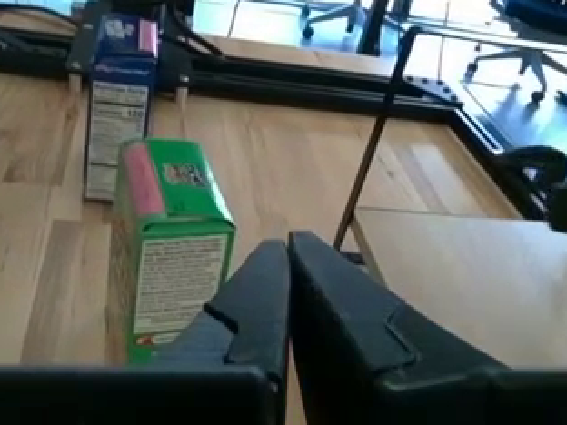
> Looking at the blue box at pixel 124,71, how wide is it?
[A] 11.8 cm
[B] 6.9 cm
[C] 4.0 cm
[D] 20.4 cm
[C]
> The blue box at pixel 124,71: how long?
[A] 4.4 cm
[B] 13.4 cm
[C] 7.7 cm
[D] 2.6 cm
[B]
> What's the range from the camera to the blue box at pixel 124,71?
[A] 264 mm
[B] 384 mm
[B]
